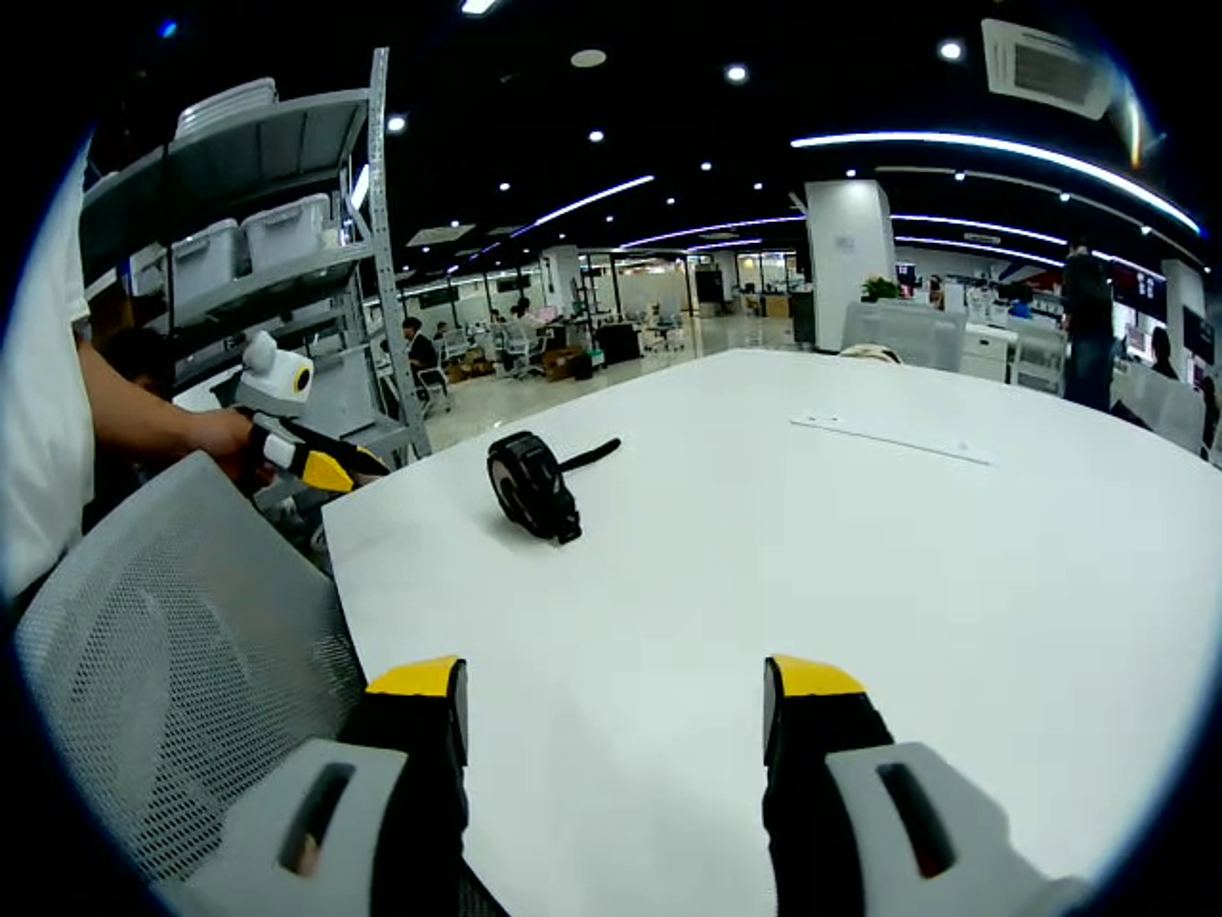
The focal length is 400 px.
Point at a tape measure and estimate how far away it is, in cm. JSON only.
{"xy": [531, 484], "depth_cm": 34.0}
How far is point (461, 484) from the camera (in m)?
0.502
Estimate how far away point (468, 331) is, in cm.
554.0
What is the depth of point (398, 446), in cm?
98.4
